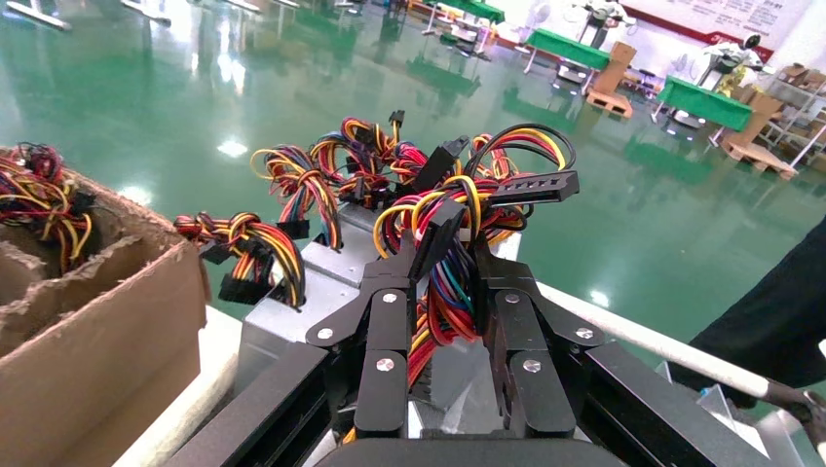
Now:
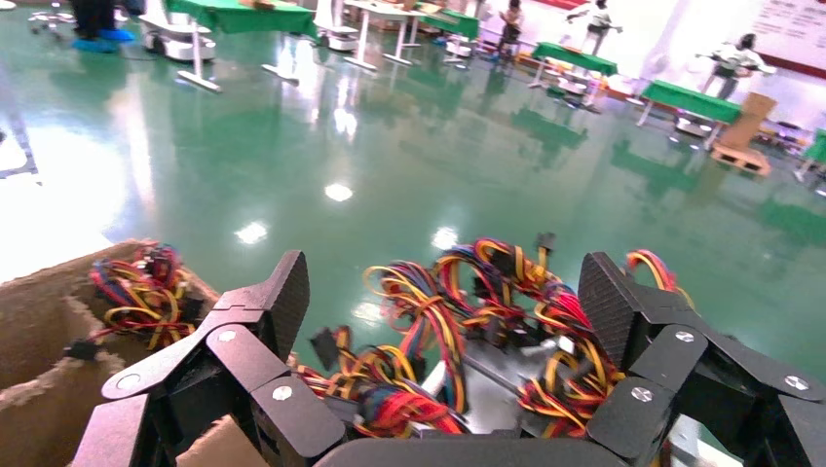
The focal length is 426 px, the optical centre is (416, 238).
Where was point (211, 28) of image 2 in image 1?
out of view
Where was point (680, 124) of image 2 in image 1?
[561, 71]
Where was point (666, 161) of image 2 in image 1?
[551, 106]
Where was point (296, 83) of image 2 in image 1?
[167, 23]
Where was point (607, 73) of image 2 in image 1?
[495, 21]
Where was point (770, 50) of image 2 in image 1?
[632, 2]
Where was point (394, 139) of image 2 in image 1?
[289, 88]
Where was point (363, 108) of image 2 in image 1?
[250, 54]
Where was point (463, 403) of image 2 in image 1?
[337, 242]
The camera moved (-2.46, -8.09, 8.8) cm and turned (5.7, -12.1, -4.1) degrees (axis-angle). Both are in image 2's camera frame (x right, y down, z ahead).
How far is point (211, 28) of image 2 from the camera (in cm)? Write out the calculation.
In image 1: out of view, so can't triangulate
Estimated depth ≈ 322.4 cm
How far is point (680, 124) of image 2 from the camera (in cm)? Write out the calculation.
In image 1: (561, 71)
Lens distortion: small
Corrected for the turn = (561, 71) rotated by (-5.7, 12.1, 4.1) degrees = (675, 119)
Disparity in x = 675 - 680 = -5 px, too small to triangulate
Estimated depth ≈ 525.7 cm
